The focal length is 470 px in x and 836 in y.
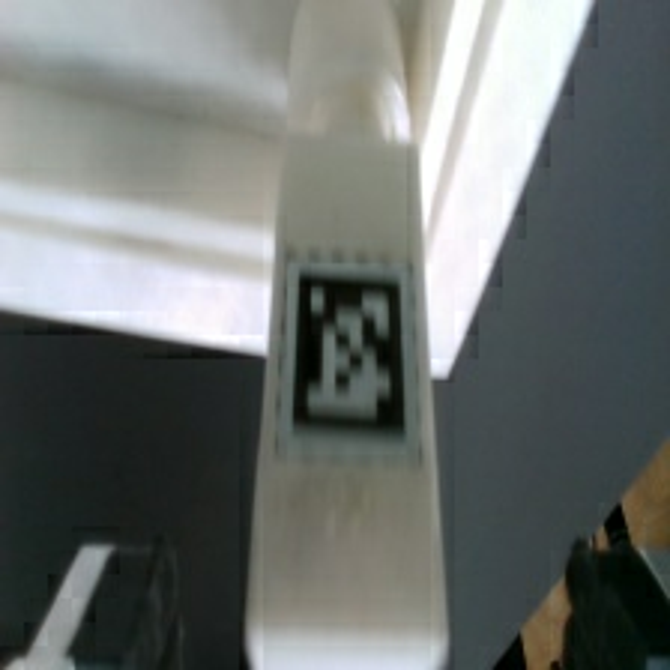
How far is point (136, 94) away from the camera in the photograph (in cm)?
14.4

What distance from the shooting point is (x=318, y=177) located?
102 millimetres

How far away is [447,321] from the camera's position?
0.154 meters

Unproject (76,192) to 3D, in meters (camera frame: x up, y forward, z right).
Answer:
(0.021, 0.128, -0.071)

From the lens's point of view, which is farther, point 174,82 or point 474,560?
point 474,560

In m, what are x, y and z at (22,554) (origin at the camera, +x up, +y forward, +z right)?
(-0.072, 0.269, -0.181)

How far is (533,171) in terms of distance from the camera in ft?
0.546

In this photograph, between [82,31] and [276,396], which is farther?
[82,31]

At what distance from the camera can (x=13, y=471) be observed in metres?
0.232

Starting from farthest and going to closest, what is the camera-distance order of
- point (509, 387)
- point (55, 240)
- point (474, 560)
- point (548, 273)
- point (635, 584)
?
point (474, 560)
point (509, 387)
point (548, 273)
point (55, 240)
point (635, 584)

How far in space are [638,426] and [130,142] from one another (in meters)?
0.242

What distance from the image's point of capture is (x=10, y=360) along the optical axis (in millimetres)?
197

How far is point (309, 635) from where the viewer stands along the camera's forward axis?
74 millimetres

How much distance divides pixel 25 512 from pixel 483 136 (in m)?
0.254

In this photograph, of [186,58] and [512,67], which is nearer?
[512,67]

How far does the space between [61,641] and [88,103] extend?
10.4 centimetres

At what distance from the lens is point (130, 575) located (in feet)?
0.245

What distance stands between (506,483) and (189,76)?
199 millimetres

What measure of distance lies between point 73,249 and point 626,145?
0.179 meters

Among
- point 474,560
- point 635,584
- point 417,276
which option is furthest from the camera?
point 474,560

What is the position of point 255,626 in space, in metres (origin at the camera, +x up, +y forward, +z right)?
(-0.026, 0.074, -0.013)

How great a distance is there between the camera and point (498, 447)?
241 millimetres

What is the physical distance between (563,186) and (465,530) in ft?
0.473
